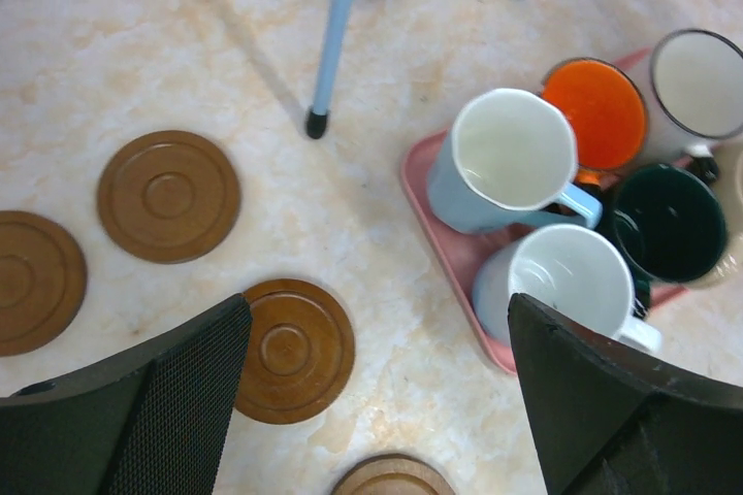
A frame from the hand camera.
Counting only the direction the gripper points, the darker brown wooden coaster @ (299, 351) is ahead of the jaw tips by 80 mm.
The darker brown wooden coaster @ (299, 351) is positioned to the gripper's left.
Taken left-right from the claw, the white mug @ (504, 170) is located 97 mm to the right.
Straight-line range from the fingertips to the tan coaster @ (8, 258): 334 mm.
The approach depth from the fingertips to the white mug @ (504, 170) is about 188 mm.
